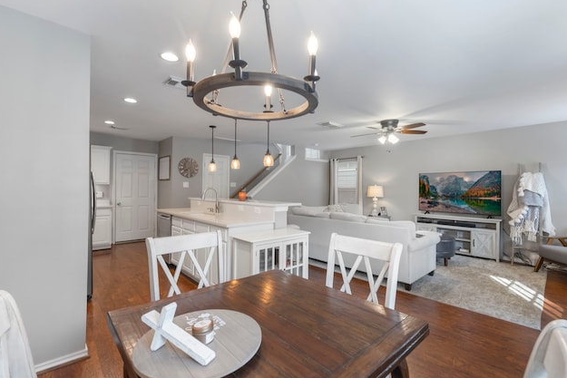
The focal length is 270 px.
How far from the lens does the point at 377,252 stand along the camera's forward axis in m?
1.65

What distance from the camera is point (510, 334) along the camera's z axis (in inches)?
97.7

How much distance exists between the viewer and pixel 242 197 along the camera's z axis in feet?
14.3

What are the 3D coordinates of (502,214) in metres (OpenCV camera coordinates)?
(4.21, 0.49, 5.20)

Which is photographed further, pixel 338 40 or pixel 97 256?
pixel 97 256

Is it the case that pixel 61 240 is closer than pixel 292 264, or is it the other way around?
pixel 61 240

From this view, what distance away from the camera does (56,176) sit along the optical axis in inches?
76.5

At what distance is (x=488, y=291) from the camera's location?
3.49 meters

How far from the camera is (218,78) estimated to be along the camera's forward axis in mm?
1058

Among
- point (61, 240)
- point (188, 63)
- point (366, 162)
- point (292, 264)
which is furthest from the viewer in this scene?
point (366, 162)

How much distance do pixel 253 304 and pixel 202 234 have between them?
0.72 meters

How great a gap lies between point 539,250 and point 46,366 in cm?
611

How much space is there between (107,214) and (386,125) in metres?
5.70

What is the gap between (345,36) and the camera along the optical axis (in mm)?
2017

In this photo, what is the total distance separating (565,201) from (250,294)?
18.9 ft

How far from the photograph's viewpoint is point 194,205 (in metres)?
5.21

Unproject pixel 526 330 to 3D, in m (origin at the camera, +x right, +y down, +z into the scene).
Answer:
(2.30, 1.34, 2.56)

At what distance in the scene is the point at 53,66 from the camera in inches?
76.1

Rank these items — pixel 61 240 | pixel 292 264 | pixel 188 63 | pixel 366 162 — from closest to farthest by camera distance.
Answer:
1. pixel 188 63
2. pixel 61 240
3. pixel 292 264
4. pixel 366 162

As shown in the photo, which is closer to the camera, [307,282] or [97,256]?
[307,282]

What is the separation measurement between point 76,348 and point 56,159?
4.63 ft

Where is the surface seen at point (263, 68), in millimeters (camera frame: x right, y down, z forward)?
(-186, -1132, 2542)

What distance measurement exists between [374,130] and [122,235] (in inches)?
233
